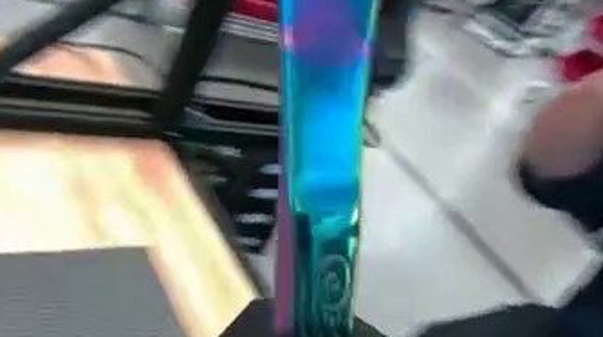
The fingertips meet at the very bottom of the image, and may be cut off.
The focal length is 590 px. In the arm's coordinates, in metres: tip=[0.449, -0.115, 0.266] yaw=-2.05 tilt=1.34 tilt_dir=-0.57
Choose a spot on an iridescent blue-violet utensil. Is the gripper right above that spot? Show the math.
Iridescent blue-violet utensil: pixel (320, 94)
Where the gripper would land: below the picture
Offset right in the picture ≈ -0.018 m
Offset up in the picture ≈ -0.013 m, after correcting for the viewing angle (in raw pixels, the point is above the landing spot)
Picture right, in the arm's axes = (cos(yaw), sin(yaw)) = (cos(-2.05), sin(-2.05)) = (-0.461, -0.887)
Picture up, in the arm's axes = (-sin(yaw), cos(yaw)) = (0.887, -0.461)
Move = offset right × picture right + offset up × picture up = -0.018 × (-0.461, -0.887) + (-0.013) × (0.887, -0.461) = (-0.003, 0.022) m
Goal = tip + move = (0.449, -0.115) + (-0.003, 0.022) = (0.446, -0.093) m
Distance to move = √((-0.003)² + 0.022²) = 0.022 m
Lined up (within 0.02 m)? 0.022 ≥ 0.02, so no
